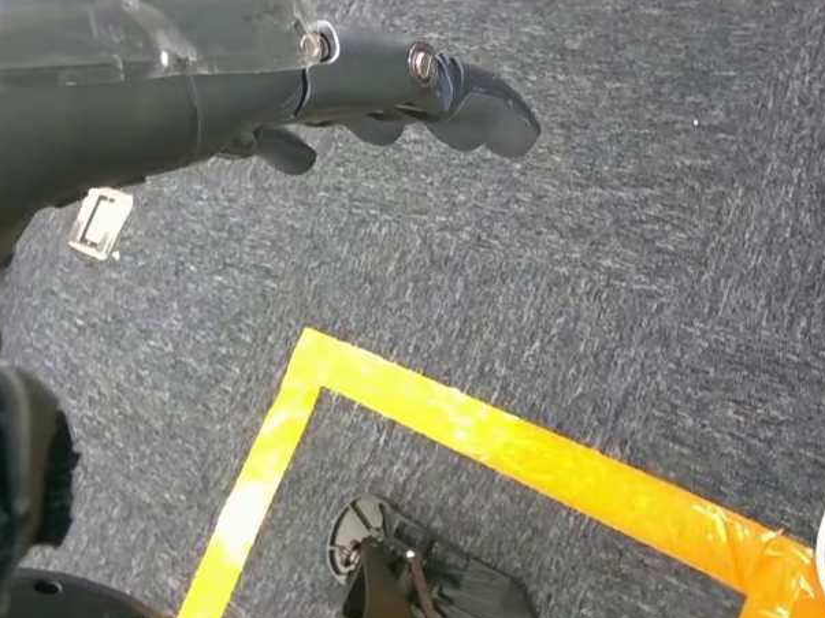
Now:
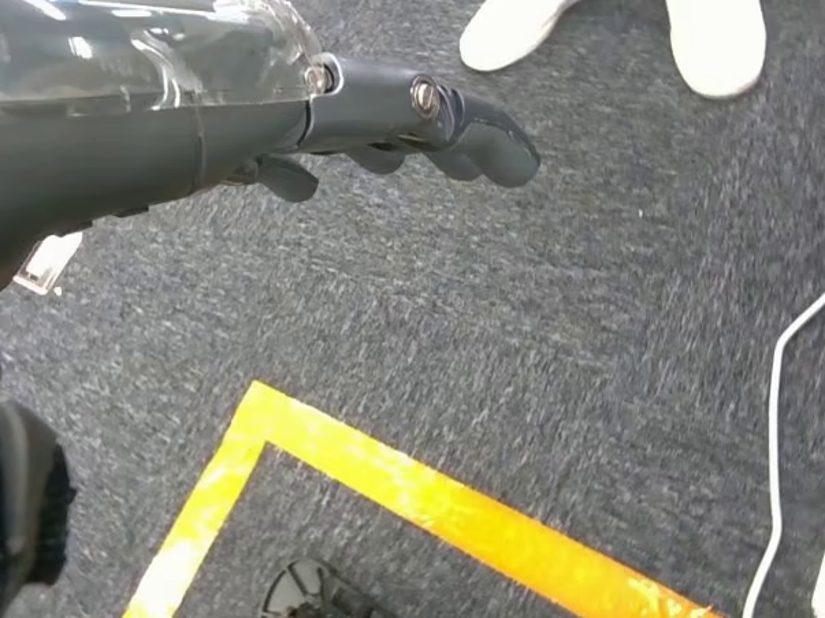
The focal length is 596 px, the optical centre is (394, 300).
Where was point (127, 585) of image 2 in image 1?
[206, 525]
